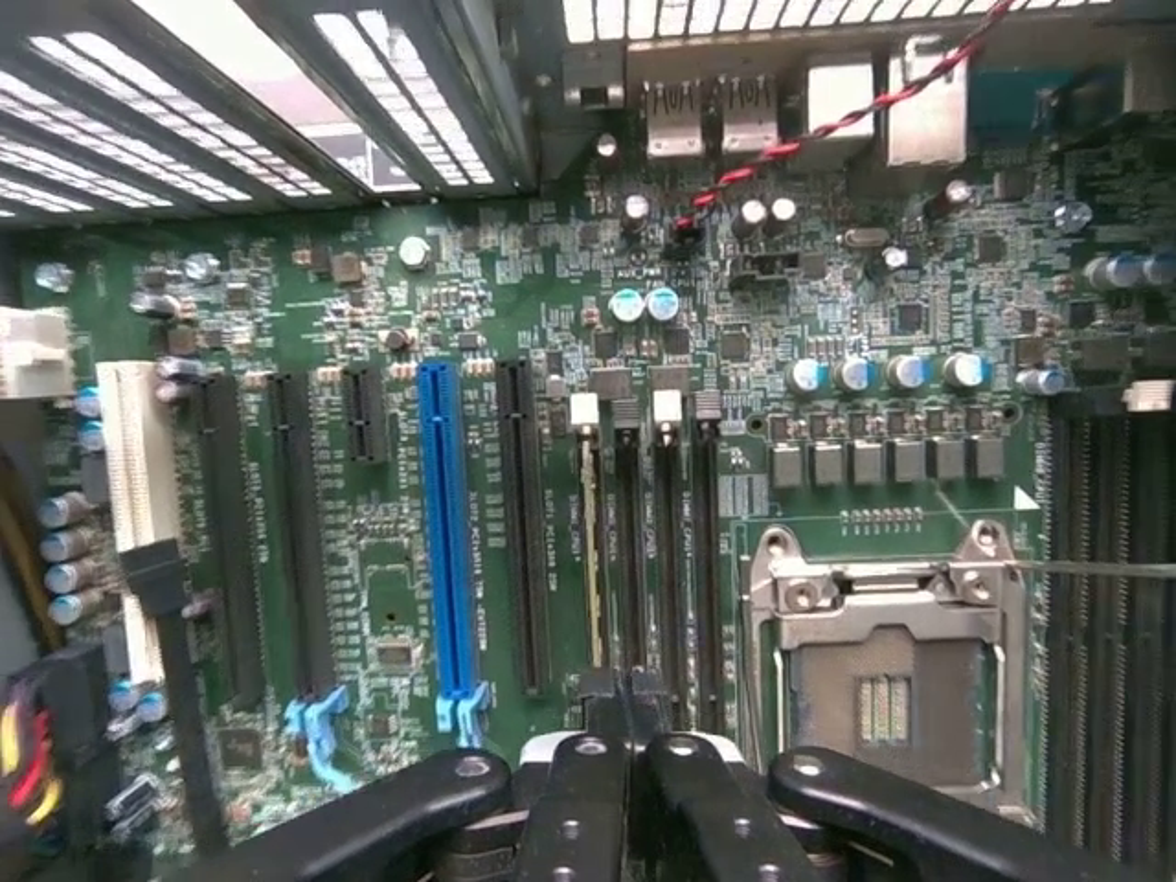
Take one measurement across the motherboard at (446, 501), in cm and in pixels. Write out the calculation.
Actual span ~ 26.8 cm
Edge pixels: (60, 519), (1051, 475)
Span in pixels = sqrt((1051 - 60)**2 + (519 - 475)**2) = 992 px
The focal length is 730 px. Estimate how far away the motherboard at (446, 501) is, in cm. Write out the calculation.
Distance = focal length * actual span / span in pixels = 730 * 26.8 / 992 = 19.7 cm
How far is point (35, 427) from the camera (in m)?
0.197
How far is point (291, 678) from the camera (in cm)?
20.5
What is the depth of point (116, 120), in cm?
12.6
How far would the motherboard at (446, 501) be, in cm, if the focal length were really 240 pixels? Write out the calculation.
Distance = focal length * actual span / span in pixels = 240 * 26.8 / 992 = 6.5 cm
